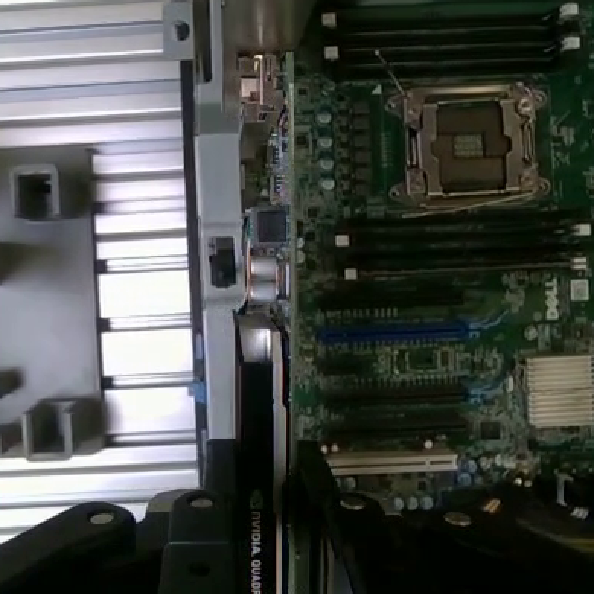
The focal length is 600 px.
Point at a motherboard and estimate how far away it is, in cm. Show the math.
Pixel: (486, 169)
Edge pixels: (470, 4), (483, 482)
Apparent size = √((483 − 470)² + (482 − 4)²) = 478 px
Physical size ≈ 30.2 cm
Distance = focal length × physical size / apparent size = 600 × 30.2 / 478 = 37.9 cm
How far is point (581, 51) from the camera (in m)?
0.377
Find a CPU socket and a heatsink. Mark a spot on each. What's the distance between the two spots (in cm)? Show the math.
CPU socket: pixel (469, 131), depth ≈ 37.6 cm
Heatsink: pixel (561, 381), depth ≈ 37.6 cm
Gap across the image ≈ 16.7 cm
Depth gap = 37.6 − 37.6 = 0.0 cm
Distance = √(gap across the image² + depth gap²) = √(16.7² + 0.0²) = 16.7 cm
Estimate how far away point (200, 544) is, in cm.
9.7
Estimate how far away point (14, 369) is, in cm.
40.1
